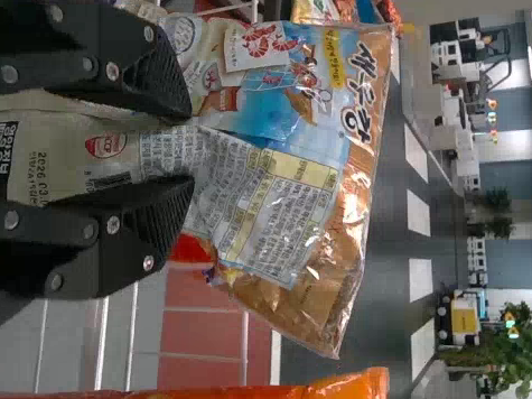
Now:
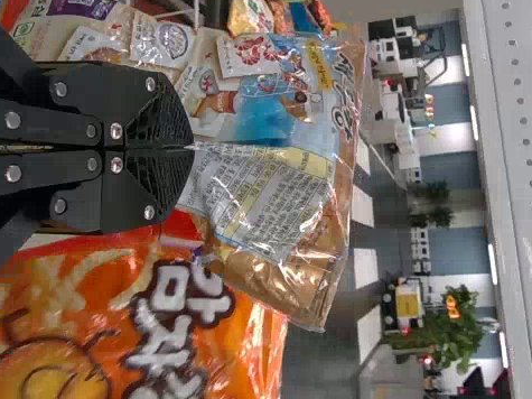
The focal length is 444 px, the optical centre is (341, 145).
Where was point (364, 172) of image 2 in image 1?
[421, 178]
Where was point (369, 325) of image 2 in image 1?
[422, 340]
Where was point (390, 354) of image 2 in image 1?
[443, 371]
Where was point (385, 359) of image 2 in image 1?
[439, 376]
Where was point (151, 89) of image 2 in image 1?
moved
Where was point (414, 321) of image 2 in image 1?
[471, 337]
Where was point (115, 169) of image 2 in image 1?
moved
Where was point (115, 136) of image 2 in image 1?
moved
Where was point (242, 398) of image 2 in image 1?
out of view
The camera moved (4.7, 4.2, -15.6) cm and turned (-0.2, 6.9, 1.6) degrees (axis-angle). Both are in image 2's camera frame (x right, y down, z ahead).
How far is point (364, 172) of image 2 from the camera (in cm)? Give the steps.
Same point in image 1: (421, 178)
Lens distortion: small
Corrected for the turn = (421, 178) rotated by (0.2, -6.9, -1.6) degrees = (368, 175)
Disparity in x = 368 - 364 = 4 px, too small to triangulate
Depth ≈ 657.4 cm
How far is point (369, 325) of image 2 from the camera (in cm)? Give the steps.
Same point in image 1: (422, 340)
Lens distortion: small
Corrected for the turn = (422, 340) rotated by (0.2, -6.9, -1.6) degrees = (373, 334)
Disparity in y = 334 - 325 = 9 px, too small to triangulate
Depth ≈ 583.5 cm
